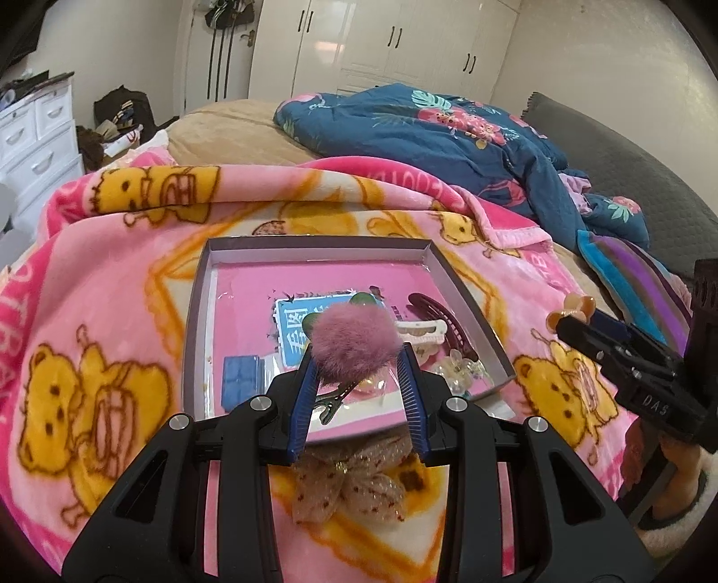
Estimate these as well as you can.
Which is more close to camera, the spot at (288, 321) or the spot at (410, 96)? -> spot at (288, 321)
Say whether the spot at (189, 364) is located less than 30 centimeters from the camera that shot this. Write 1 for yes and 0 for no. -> 1
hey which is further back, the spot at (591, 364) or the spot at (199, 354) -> spot at (591, 364)
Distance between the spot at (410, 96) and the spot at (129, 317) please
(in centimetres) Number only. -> 72.9
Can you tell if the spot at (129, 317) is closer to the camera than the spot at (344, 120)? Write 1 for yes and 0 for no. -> 1
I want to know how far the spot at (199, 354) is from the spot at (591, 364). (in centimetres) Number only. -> 54.3
